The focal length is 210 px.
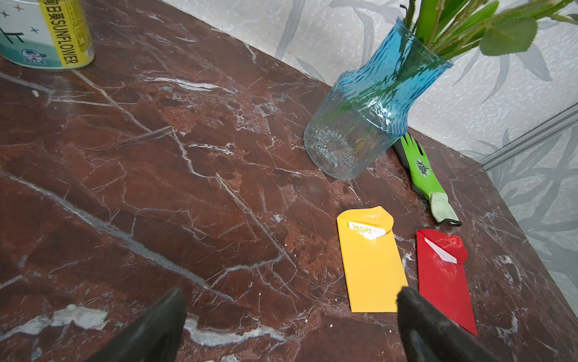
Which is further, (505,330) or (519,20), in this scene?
(505,330)

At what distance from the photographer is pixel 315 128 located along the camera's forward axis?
0.331 metres

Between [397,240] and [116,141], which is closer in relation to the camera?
[116,141]

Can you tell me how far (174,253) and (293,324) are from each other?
0.434 feet

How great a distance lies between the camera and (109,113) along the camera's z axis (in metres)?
0.242

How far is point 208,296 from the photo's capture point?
7.72 inches

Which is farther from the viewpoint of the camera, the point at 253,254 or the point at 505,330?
the point at 505,330

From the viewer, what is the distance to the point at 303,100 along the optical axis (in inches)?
17.08

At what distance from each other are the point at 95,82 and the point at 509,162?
109.3cm

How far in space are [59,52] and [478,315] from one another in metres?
0.651

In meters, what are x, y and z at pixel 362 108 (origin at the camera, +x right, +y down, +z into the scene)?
(0.092, -0.085, 0.265)

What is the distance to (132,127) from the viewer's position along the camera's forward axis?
245 millimetres

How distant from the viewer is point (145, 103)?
26.9cm

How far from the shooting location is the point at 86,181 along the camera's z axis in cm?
20.0

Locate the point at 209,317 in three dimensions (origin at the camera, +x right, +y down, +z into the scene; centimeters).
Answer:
(-6.9, 11.1, 18.9)

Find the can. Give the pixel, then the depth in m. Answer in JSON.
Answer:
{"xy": [40, 27], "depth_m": 0.206}

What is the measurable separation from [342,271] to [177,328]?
0.720 feet

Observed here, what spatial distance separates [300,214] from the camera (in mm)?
287
